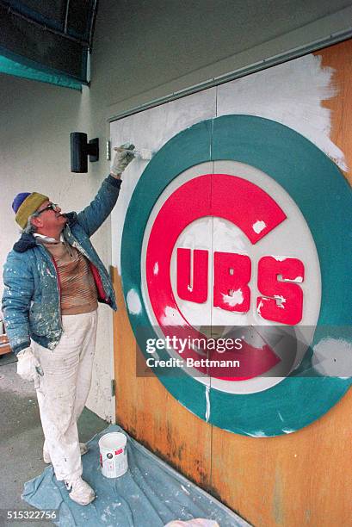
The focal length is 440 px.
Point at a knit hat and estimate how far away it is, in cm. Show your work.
Location: (27, 206)
Opposite edges: (15, 220), (38, 193)
Size in the image = √((38 − 15)² + (220 − 193)²) = 35 px
Actual size ≈ 18.0 cm
Depth = focal length × actual size / size in the image = 440 × 18.0 / 35 = 226.3 cm
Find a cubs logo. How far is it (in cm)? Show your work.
Location: (240, 270)
Opposite edges: (225, 118), (261, 436)
Size in the image = √((261 − 225)² + (436 − 118)²) = 320 px
Actual size ≈ 146.1 cm
Depth = focal length × actual size / size in the image = 440 × 146.1 / 320 = 200.9 cm
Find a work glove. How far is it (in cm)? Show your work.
Location: (28, 365)
Opposite edges: (23, 350), (34, 381)
Size in the image = √((34 − 23)² + (381 − 350)²) = 33 px
Actual size ≈ 16.2 cm
Depth = focal length × actual size / size in the image = 440 × 16.2 / 33 = 216.0 cm
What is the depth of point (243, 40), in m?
1.92
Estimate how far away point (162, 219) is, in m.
2.35
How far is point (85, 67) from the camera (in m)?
2.79
